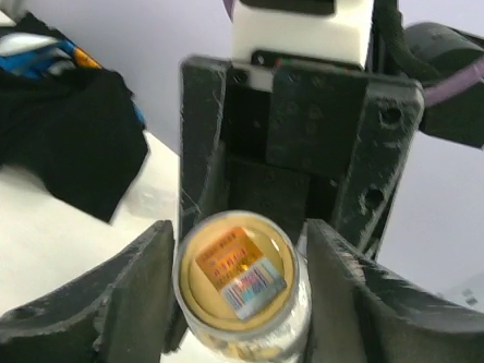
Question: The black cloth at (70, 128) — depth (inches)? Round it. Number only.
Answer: 19

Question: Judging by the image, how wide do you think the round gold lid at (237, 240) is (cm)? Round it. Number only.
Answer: 4

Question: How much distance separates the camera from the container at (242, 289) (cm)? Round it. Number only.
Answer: 13

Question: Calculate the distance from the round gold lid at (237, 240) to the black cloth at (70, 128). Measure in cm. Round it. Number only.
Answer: 41

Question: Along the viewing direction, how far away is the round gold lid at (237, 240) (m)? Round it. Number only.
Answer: 0.13

